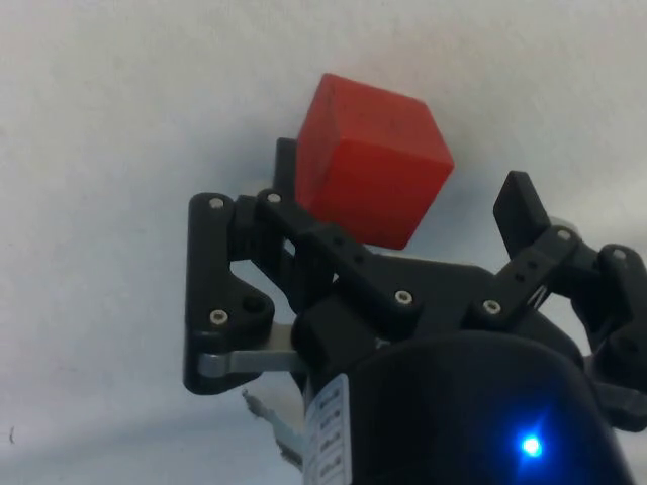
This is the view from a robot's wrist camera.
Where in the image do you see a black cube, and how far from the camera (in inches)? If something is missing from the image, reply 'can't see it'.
can't see it

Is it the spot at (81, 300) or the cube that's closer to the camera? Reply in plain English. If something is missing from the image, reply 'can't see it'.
That's the cube.

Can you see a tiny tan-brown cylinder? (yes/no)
No

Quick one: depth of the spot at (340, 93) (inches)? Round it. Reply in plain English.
Its depth is about 10 in.

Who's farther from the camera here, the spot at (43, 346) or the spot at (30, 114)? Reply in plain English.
It's the spot at (43, 346).

